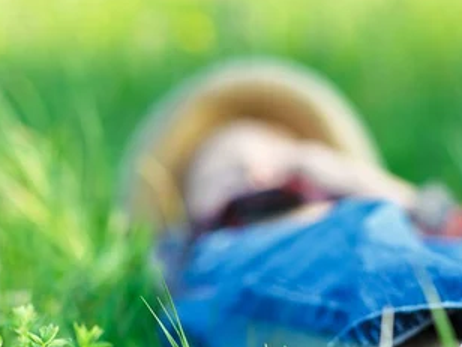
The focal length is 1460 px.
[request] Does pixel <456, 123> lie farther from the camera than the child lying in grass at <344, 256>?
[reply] Yep.
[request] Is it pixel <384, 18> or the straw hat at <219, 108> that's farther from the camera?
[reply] Pixel <384, 18>.
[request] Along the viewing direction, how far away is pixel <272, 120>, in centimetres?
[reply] About 171.9 centimetres.
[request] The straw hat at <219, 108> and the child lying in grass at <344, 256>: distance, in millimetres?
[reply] About 592 millimetres.
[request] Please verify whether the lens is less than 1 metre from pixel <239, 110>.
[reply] Nope.
